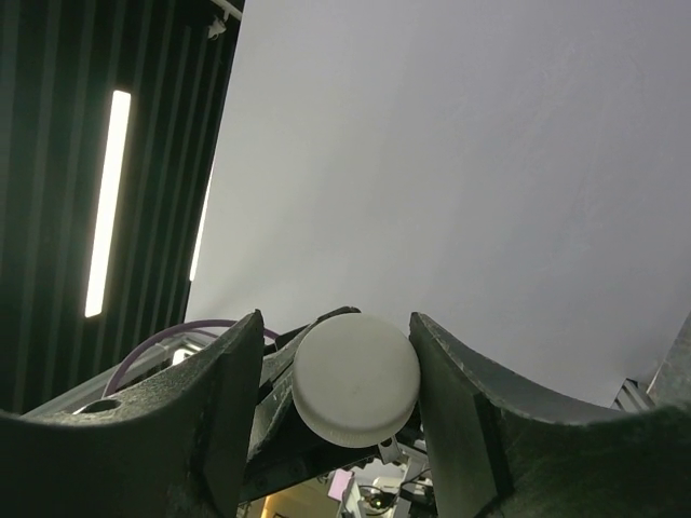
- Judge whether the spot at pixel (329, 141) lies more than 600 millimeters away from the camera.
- Yes
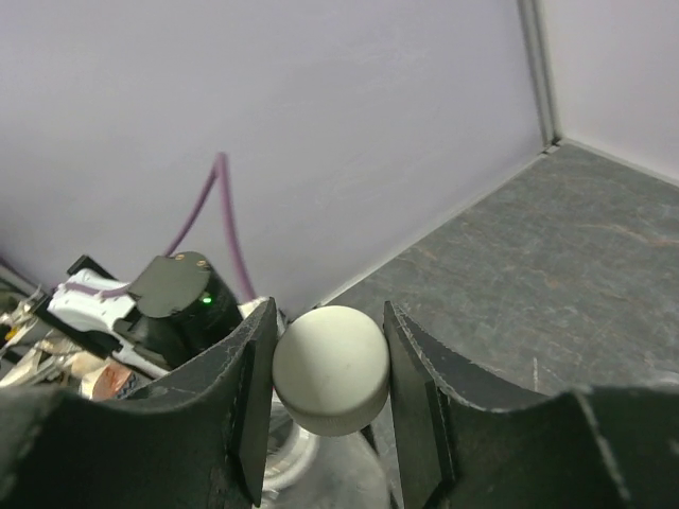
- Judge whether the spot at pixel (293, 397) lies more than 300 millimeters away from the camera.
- No
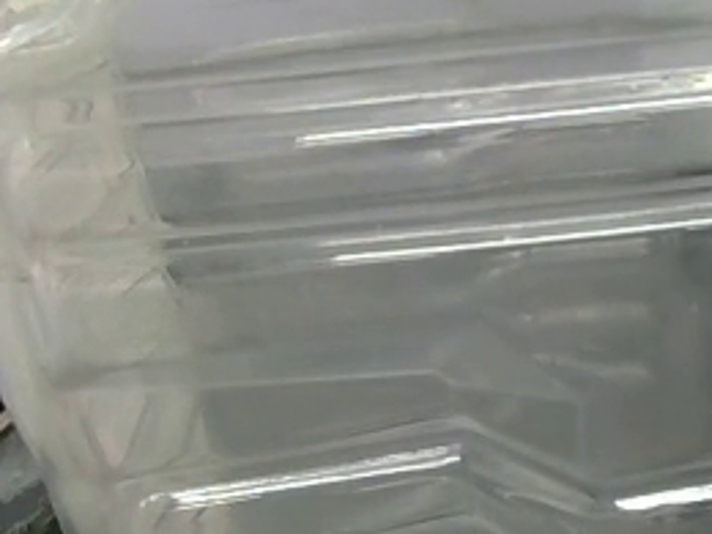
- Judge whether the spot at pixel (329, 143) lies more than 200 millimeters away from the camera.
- No
